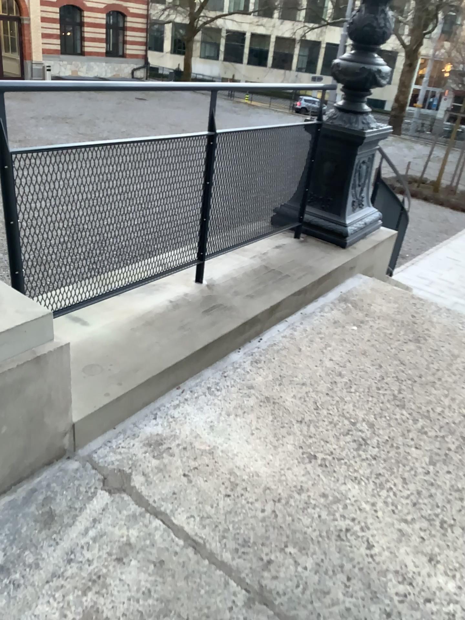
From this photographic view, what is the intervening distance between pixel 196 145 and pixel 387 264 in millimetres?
2550

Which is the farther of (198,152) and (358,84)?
(358,84)

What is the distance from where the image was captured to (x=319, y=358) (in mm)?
2596

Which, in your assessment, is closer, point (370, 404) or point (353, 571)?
point (353, 571)

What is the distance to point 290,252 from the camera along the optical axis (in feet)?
11.2

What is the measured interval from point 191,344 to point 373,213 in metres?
2.24

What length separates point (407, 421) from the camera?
2.22 metres

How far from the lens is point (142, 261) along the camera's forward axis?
2414 millimetres

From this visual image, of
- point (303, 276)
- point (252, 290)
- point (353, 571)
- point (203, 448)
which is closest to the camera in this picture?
point (353, 571)

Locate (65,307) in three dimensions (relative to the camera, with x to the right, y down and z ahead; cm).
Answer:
(-70, 2, 215)

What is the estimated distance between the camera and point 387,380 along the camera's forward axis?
2490mm

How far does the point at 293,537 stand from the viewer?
1625 mm

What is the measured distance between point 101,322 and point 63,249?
49 centimetres

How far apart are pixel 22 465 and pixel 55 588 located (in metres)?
0.42

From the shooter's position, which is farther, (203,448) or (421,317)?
(421,317)

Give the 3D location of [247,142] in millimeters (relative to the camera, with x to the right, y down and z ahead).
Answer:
(83, -866, 2744)

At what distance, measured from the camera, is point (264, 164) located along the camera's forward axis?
2969 millimetres

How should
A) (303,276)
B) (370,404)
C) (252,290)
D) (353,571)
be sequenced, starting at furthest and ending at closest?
(303,276) > (252,290) > (370,404) > (353,571)

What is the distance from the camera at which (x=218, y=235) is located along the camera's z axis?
2.87 m

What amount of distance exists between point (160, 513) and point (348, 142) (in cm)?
269

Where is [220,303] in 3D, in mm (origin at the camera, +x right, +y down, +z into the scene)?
(-59, -3, 2693)

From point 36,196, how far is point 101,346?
2.30 ft

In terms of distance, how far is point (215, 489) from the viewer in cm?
176
